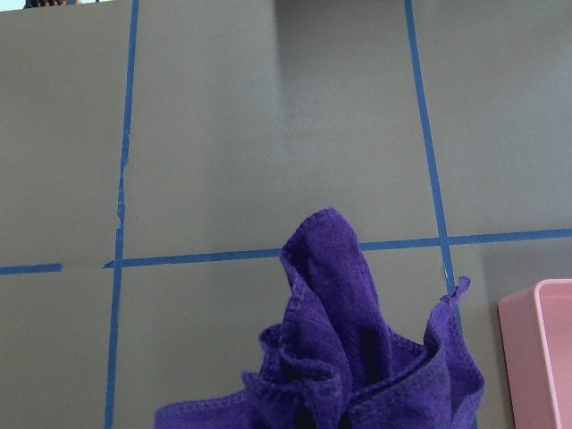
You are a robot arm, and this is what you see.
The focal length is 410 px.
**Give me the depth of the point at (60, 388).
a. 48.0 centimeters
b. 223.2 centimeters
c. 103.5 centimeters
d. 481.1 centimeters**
a.

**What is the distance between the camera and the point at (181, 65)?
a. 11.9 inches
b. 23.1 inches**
b.

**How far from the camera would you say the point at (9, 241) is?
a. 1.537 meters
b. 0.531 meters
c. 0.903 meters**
b.

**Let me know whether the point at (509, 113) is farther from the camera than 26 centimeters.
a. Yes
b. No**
a.

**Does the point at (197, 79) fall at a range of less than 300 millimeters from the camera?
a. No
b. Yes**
a.

